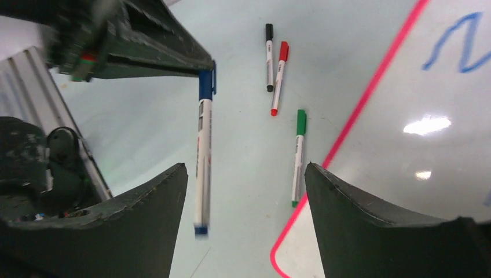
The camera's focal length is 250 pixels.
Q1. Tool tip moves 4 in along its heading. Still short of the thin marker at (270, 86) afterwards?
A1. yes

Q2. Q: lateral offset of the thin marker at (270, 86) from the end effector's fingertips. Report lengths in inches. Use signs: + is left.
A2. -1.4

